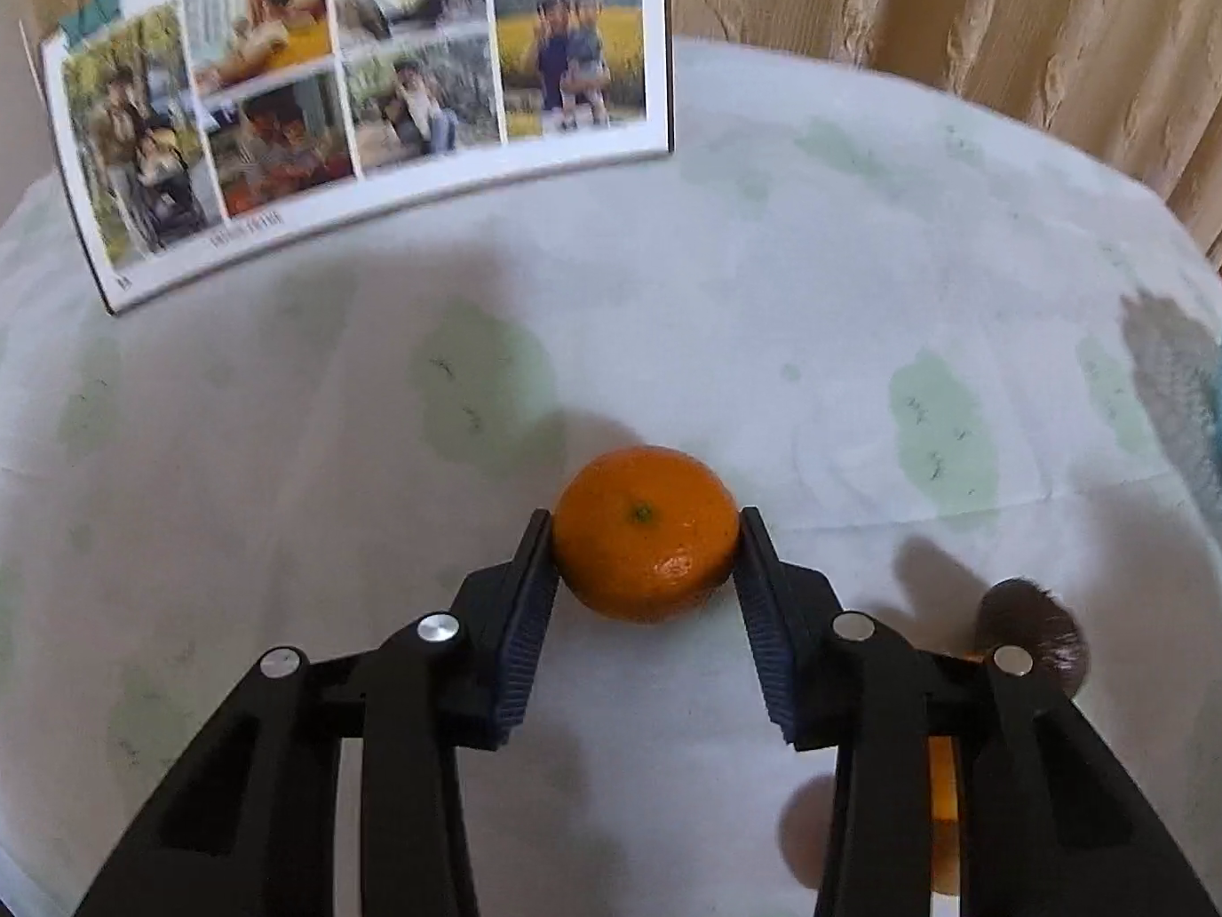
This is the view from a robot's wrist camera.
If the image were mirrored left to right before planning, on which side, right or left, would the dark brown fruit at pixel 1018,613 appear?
left

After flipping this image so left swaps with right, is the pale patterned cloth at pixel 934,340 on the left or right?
left

